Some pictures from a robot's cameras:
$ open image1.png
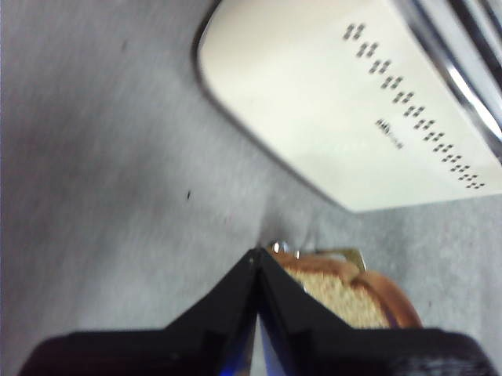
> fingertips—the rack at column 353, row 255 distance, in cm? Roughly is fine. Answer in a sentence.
The rack at column 353, row 255 is 21 cm away.
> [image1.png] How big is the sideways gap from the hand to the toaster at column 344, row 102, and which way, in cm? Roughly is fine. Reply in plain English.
For the toaster at column 344, row 102: 6 cm to the right.
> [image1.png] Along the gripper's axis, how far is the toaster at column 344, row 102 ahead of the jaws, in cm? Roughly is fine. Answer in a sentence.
That'd be 14 cm.
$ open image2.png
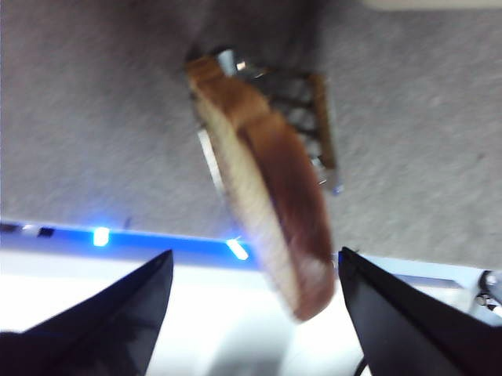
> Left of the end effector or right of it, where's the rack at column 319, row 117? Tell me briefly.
The rack at column 319, row 117? right.
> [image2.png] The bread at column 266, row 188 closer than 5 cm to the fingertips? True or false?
True
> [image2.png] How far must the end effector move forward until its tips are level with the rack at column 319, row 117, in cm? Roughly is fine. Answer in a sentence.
It's 17 cm.
